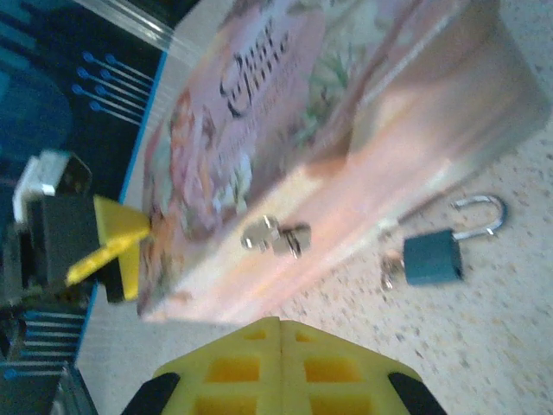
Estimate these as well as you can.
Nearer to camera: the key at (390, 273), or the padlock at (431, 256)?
padlock
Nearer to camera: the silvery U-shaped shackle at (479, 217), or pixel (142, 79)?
silvery U-shaped shackle at (479, 217)
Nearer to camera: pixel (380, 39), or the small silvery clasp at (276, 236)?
pixel (380, 39)
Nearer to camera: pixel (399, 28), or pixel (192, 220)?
pixel (399, 28)
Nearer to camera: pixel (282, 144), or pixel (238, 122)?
pixel (282, 144)
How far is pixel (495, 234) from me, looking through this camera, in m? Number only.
0.151
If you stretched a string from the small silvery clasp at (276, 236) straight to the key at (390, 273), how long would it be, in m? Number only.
0.069
